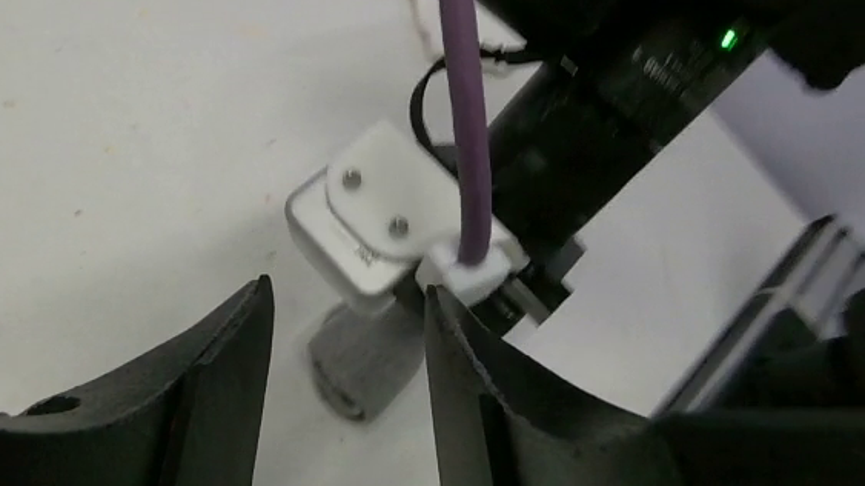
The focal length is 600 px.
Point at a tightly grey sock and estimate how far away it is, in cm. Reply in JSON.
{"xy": [366, 359], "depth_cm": 29.4}
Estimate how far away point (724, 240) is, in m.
0.53
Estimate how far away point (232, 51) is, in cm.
40.3
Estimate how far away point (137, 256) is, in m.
0.31
